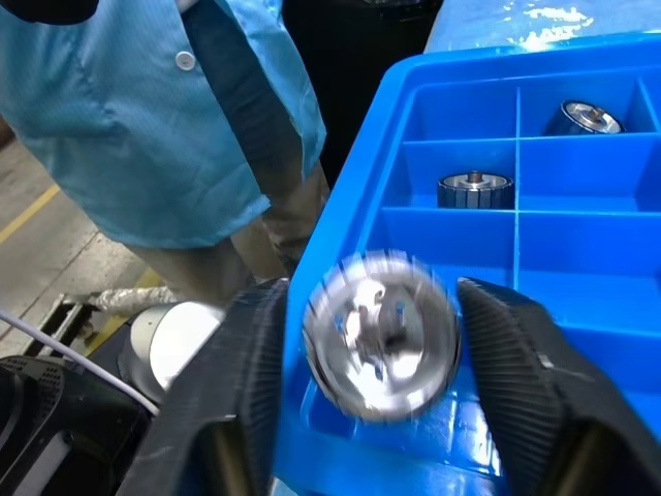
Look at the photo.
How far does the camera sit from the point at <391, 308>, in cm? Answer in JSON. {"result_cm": 8.4}
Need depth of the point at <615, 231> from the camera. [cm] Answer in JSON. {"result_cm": 14.8}
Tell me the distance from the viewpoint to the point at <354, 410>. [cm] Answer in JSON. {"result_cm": 7.9}
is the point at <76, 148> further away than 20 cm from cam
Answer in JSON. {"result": true}
